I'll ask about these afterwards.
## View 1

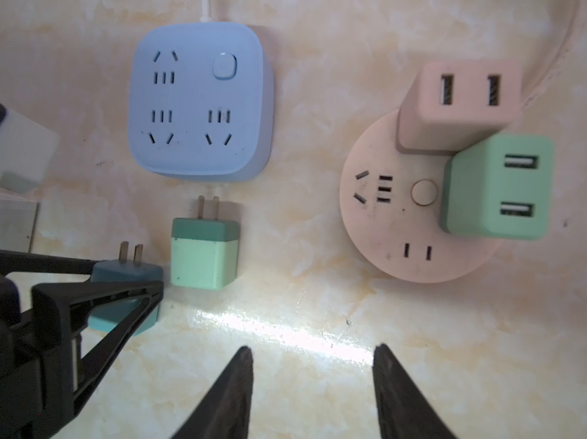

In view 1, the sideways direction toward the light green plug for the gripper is left.
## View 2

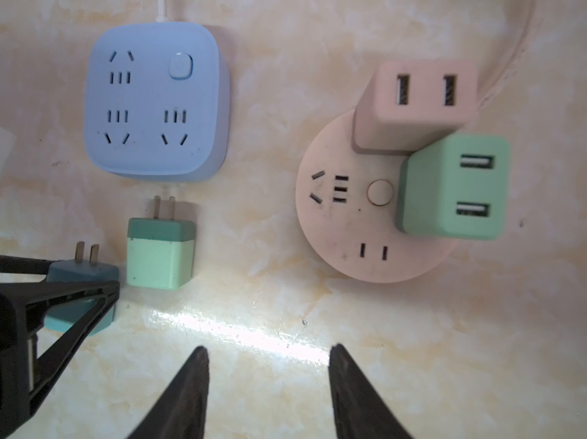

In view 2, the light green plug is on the left.
